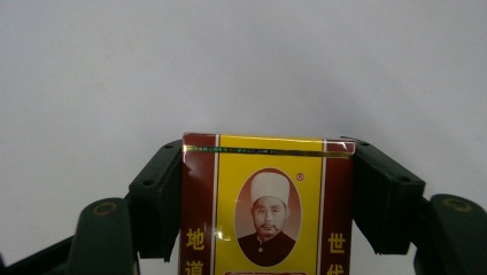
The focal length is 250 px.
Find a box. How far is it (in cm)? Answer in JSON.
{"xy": [265, 197], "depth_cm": 8.2}
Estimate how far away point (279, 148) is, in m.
0.082
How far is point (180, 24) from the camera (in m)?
0.136
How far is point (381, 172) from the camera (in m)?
0.072
